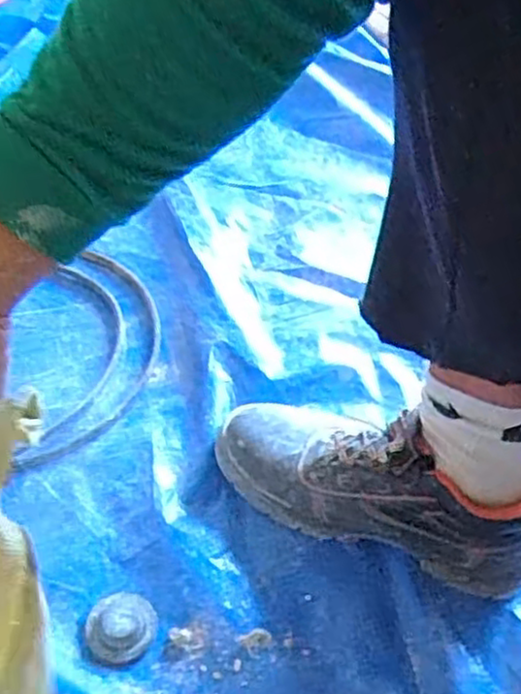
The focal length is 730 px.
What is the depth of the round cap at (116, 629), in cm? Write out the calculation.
Edge pixels: (83, 628), (157, 628)
Physical size ≈ 5.7 cm
Apparent size = 157 - 83 = 74 px
Depth = focal length · physical size / apparent size = 730 · 5.7 / 74 = 56.2 cm
